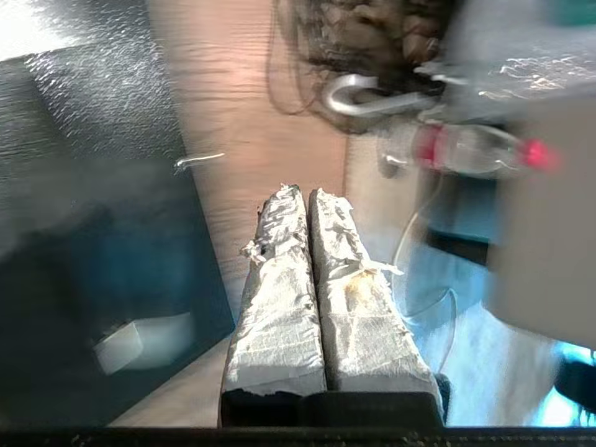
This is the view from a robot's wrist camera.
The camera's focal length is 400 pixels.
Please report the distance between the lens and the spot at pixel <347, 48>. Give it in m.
approximately 0.484 metres

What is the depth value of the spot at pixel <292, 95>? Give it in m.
approximately 0.444 metres

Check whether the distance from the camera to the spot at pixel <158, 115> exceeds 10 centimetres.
yes

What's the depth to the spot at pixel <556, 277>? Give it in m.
approximately 0.609 metres

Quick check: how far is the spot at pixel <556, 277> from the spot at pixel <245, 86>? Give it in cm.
approximately 52.9 centimetres

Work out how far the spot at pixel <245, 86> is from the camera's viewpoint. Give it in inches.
approximately 15.6 inches

